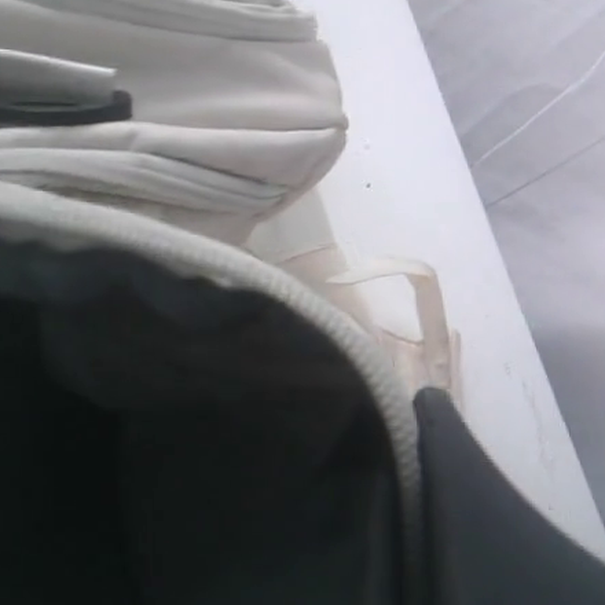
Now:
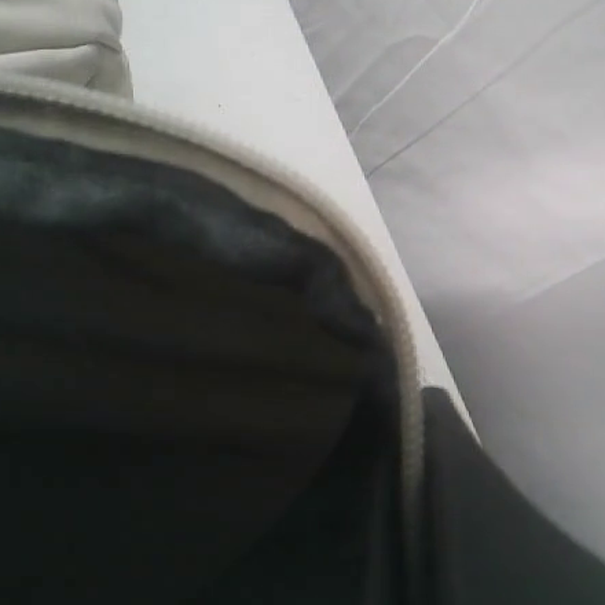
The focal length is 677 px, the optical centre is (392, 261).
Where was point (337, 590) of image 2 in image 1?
on the gripper
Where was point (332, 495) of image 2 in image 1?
on the gripper
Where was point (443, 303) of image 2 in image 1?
[556, 337]
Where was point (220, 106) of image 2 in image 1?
[366, 148]
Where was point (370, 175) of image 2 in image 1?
[488, 211]
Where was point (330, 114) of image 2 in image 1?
[458, 156]
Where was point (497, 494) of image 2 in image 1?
on the gripper
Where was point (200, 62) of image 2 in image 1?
[350, 109]
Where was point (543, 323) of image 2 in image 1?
out of view
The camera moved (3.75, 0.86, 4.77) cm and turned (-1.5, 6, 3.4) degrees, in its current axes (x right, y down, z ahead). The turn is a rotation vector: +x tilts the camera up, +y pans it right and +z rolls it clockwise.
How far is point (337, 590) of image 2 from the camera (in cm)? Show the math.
In image 1: it moves with the camera, so can't triangulate
Depth by eye ≈ 6.3 cm
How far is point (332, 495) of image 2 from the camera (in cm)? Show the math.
In image 1: it moves with the camera, so can't triangulate
Depth by eye ≈ 8.3 cm
